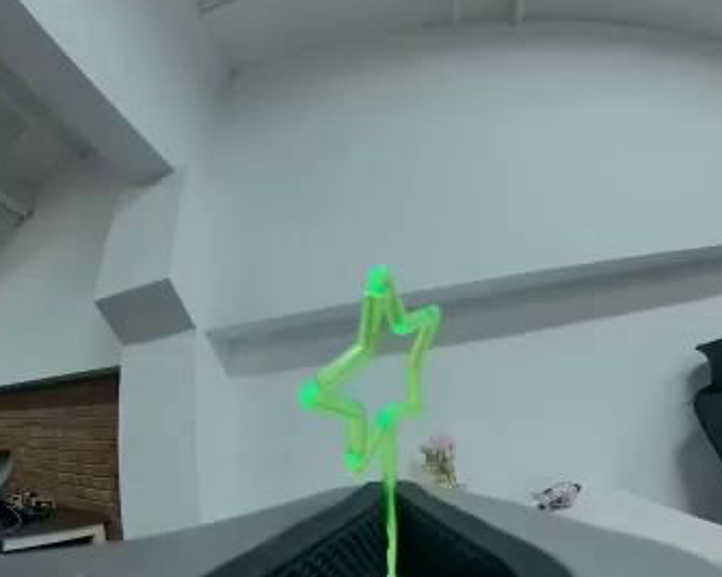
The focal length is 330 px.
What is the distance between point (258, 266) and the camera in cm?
121.4

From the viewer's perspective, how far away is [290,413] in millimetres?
1126

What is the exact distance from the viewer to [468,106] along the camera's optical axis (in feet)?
4.33

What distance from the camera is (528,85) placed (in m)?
1.31

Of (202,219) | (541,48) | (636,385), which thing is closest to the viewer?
(636,385)

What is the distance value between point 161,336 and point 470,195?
1.28m

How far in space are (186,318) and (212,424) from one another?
0.40m

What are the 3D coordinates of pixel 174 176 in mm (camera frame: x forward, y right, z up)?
(1312, -809, 497)

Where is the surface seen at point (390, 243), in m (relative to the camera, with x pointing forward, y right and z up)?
(1.120, 0.099, 0.157)

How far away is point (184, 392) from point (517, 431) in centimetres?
114.9

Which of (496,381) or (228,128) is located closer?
(496,381)

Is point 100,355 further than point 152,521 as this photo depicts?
Yes

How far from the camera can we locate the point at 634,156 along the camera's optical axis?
1049 millimetres

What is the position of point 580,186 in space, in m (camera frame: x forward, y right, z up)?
(1.046, 0.800, 0.396)

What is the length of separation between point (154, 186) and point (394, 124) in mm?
1081

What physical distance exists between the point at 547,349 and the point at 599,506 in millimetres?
533

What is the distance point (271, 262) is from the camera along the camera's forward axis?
3.957 feet

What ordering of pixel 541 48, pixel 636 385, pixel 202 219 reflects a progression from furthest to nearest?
1. pixel 541 48
2. pixel 202 219
3. pixel 636 385

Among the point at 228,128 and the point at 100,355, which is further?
the point at 228,128

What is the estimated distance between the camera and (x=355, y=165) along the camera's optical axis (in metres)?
1.30

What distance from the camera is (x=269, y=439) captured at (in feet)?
3.62

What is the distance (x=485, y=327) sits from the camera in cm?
108.6

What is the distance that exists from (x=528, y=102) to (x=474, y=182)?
56.4 cm
